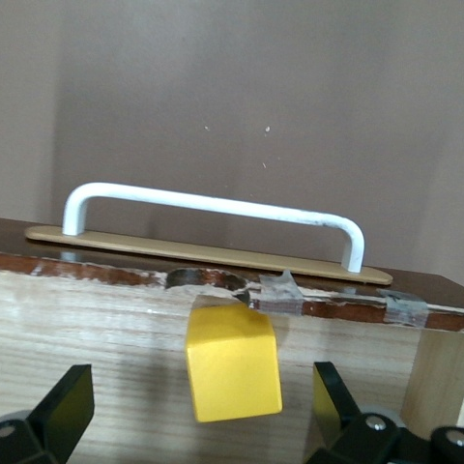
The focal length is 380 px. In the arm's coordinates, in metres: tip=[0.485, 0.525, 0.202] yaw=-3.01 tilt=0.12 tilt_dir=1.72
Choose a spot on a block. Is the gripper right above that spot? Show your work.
Block: pixel (232, 365)
Spot straight below the gripper: (207, 324)
Error right in the picture ≈ 0.013 m
Error up in the picture ≈ -0.018 m
Picture right, in the arm's axes = (cos(yaw), sin(yaw)) = (cos(-3.01), sin(-3.01)) = (-0.991, -0.131)
Picture up, in the arm's axes = (-sin(yaw), cos(yaw)) = (0.131, -0.991)
Move = error right · picture right + error up · picture up = 0.013 · (-0.991, -0.131) + (-0.018) · (0.131, -0.991) = (-0.015, 0.016) m
New position = tip + move = (0.485, 0.525) + (-0.015, 0.016) = (0.470, 0.541) m
Distance to move = √((-0.015)² + 0.016²) = 0.022 m
Lined up (within 0.02 m)? 0.022 ≥ 0.02, so no
